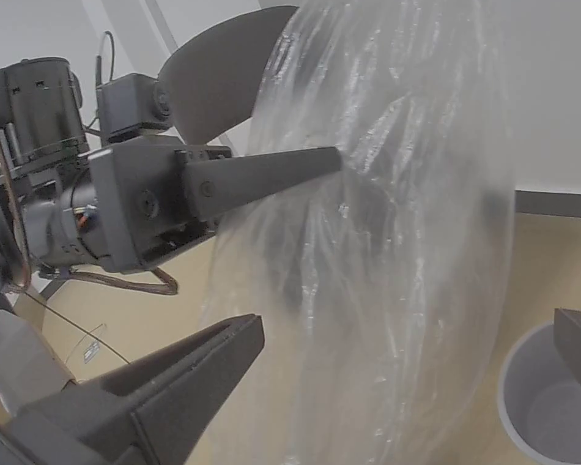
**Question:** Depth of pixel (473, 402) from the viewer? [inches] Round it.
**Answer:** 22

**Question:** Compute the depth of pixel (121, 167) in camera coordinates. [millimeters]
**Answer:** 122

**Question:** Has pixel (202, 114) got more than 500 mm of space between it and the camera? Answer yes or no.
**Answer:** yes

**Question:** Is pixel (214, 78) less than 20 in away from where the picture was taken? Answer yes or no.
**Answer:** no

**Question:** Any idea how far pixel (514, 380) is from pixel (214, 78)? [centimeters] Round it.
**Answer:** 78

